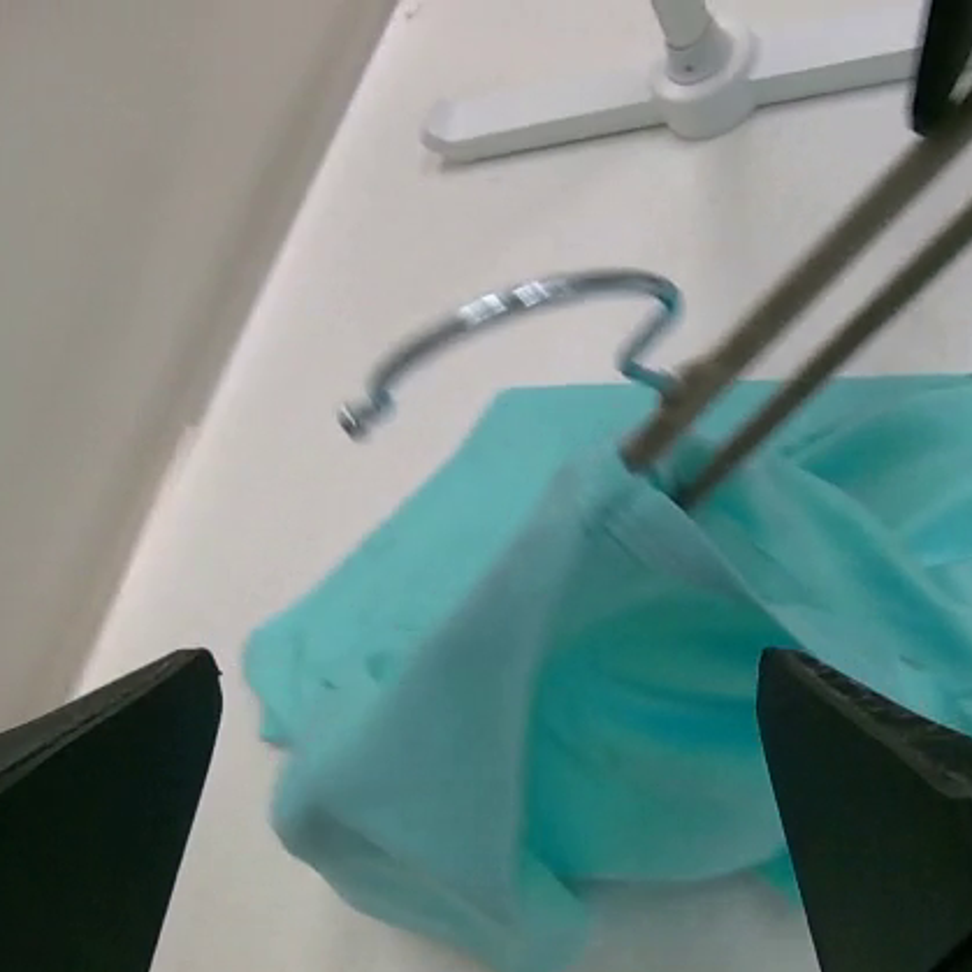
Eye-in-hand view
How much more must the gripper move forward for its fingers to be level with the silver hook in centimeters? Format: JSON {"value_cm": 35.9}
